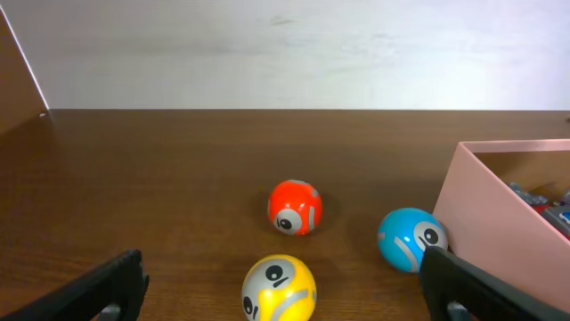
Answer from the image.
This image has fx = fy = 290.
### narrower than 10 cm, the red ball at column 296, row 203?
Yes

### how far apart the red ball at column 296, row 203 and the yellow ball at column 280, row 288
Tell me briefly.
Roughly 10.0 cm.

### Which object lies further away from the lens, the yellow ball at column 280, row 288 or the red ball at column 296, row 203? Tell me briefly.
The red ball lies farther out.

